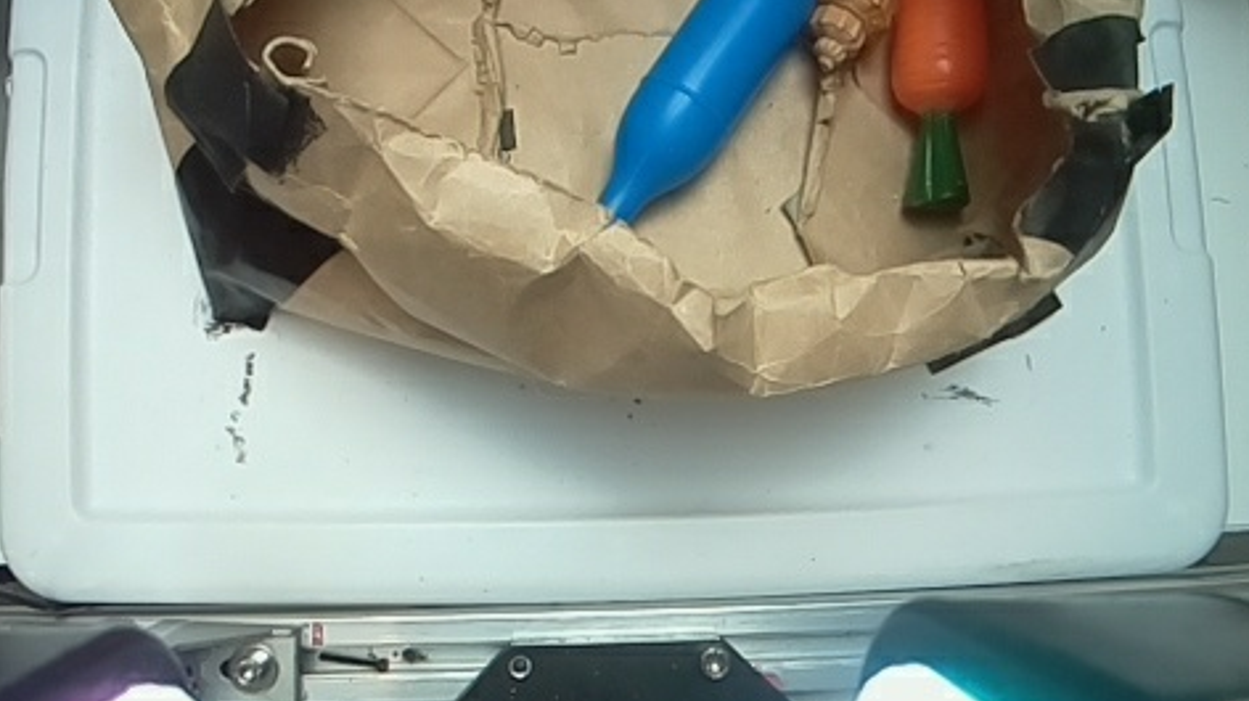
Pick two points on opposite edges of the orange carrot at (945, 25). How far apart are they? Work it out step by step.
Physical size ~ 2.8 cm
Edge pixels: (893, 25), (985, 25)
Size in the image = 985 - 893 = 92 px
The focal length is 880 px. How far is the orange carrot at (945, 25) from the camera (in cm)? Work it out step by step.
Depth = focal length * physical size / size in the image = 880 * 2.8 / 92 = 26.8 cm
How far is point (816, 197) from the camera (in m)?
0.286
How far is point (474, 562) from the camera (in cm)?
27.6
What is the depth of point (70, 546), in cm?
27.7
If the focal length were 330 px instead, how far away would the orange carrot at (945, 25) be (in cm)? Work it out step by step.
Depth = focal length * physical size / size in the image = 330 * 2.8 / 92 = 10.0 cm
